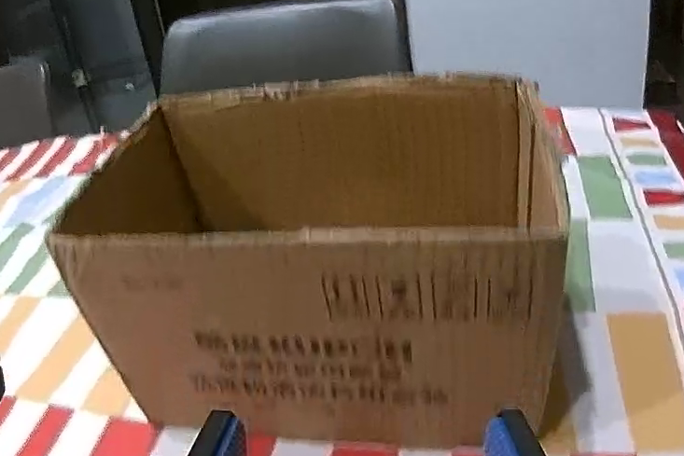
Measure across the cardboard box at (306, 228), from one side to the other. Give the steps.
Real span ≈ 20.6 cm
Edge pixels: (304, 440), (309, 82)
Span in pixels = √((309 − 304)² + (440 − 82)²) = 358 px
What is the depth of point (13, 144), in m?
0.81
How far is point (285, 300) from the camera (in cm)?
23.4
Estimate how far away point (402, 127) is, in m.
0.33
